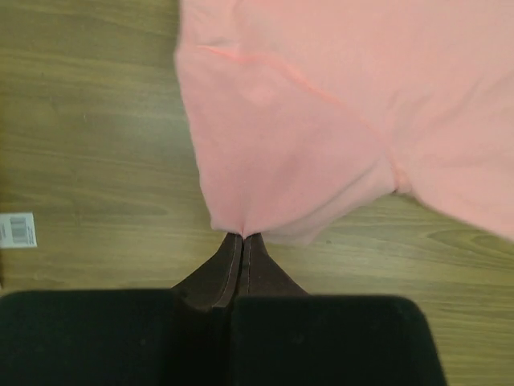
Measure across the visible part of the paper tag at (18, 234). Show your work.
Real span ≈ 3.1 cm
Opposite edges: (18, 213), (18, 248)
Span in pixels = 248 - 213 = 35 px
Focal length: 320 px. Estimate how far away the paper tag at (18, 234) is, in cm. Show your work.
Distance = focal length · real span / span in pixels = 320 · 3.1 / 35 = 28.3 cm
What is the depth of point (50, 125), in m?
0.263
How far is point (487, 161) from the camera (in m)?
0.286
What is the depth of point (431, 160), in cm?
28.1
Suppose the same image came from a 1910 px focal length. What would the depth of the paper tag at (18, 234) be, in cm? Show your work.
Distance = focal length · real span / span in pixels = 1910 · 3.1 / 35 = 169.2 cm
